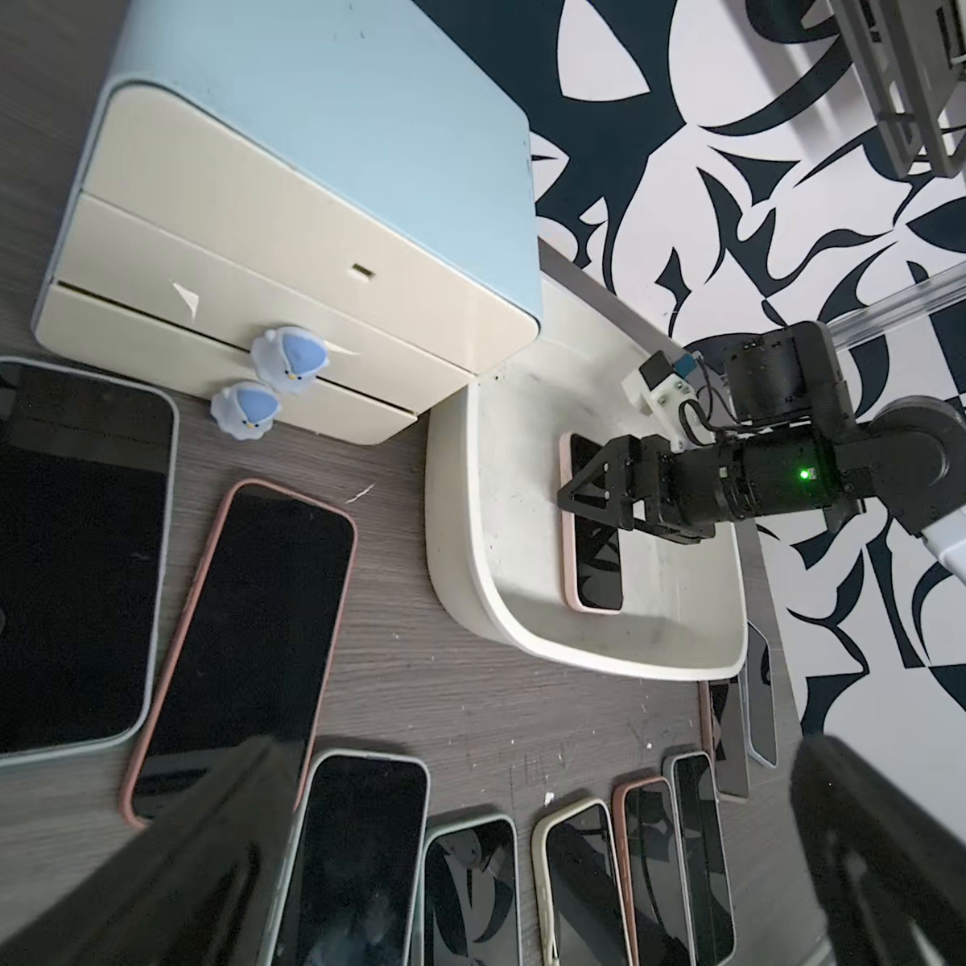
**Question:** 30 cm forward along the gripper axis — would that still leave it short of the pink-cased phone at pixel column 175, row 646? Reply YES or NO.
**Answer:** NO

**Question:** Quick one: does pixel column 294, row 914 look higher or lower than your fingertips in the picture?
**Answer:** lower

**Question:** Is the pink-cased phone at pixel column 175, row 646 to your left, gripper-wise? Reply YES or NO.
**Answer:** YES

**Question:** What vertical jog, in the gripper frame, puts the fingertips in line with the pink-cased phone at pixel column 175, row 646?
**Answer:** 9.2 cm down

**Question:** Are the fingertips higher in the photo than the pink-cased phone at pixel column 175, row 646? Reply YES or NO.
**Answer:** NO

